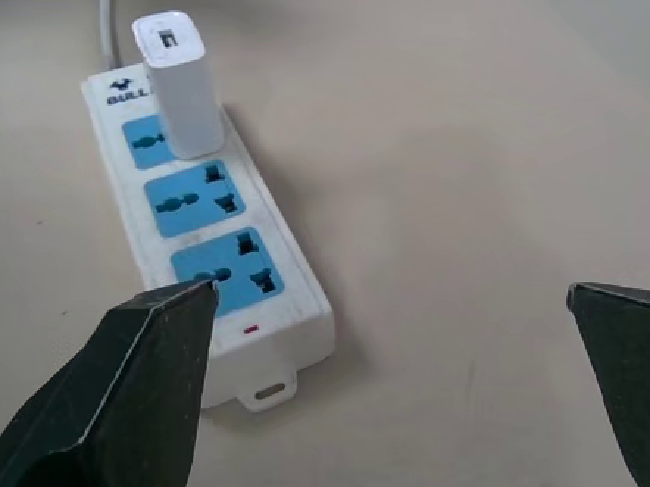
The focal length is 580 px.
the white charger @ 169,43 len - 0.06 metres
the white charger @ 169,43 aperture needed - 0.02 metres
